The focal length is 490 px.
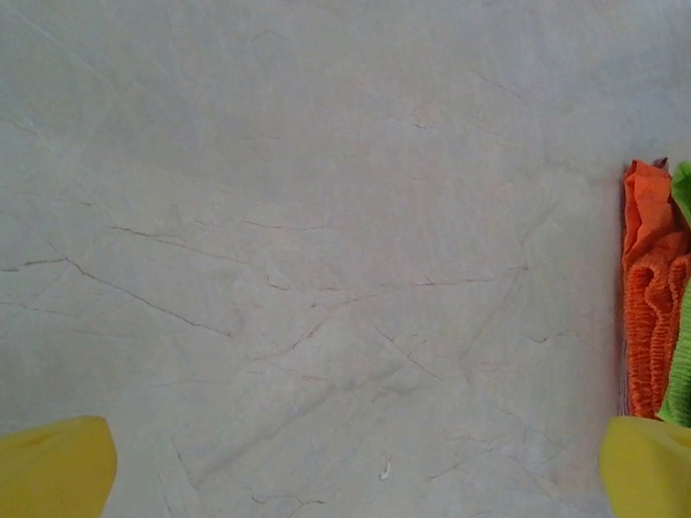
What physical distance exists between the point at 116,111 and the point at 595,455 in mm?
404

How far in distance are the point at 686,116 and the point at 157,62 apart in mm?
629

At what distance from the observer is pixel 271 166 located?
0.187 metres

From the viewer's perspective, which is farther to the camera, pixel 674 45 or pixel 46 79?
pixel 674 45

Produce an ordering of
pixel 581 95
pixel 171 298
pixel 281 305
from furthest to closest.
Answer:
pixel 581 95
pixel 281 305
pixel 171 298

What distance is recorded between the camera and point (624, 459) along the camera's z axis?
0.086 meters

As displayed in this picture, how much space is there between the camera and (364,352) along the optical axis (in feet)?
0.710

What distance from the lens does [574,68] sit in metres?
0.365

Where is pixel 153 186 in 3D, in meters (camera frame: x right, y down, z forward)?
(-0.062, -0.024, 0.158)

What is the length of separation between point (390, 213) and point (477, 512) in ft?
0.584

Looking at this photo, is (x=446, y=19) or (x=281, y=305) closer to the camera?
(x=281, y=305)

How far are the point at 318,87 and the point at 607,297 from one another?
318 mm

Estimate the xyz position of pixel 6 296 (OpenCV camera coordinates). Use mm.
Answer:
(-92, 10, 131)

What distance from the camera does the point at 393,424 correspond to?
0.228 m

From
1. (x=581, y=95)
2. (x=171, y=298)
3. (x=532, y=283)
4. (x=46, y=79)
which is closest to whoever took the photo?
(x=46, y=79)

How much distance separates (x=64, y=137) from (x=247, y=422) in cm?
11.2

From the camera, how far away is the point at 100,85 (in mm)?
148

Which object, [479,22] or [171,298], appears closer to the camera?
[171,298]

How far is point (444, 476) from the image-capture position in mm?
252

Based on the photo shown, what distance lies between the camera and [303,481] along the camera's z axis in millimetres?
193

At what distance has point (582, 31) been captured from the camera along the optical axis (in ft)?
1.242

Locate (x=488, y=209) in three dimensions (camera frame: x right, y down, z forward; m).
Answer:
(0.084, -0.029, 0.284)

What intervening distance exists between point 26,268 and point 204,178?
0.199ft
